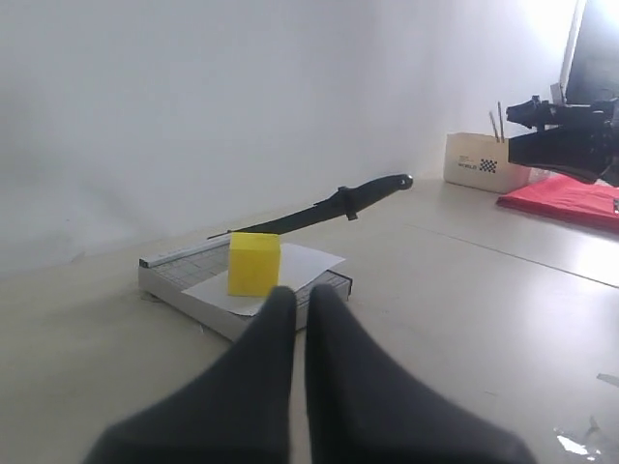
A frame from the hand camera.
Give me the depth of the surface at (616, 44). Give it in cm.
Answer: 214.5
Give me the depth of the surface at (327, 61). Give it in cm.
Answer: 104.8
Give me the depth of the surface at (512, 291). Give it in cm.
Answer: 72.5
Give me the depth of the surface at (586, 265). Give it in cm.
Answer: 86.0
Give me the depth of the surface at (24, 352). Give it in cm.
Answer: 50.2
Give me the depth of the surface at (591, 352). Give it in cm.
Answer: 57.7
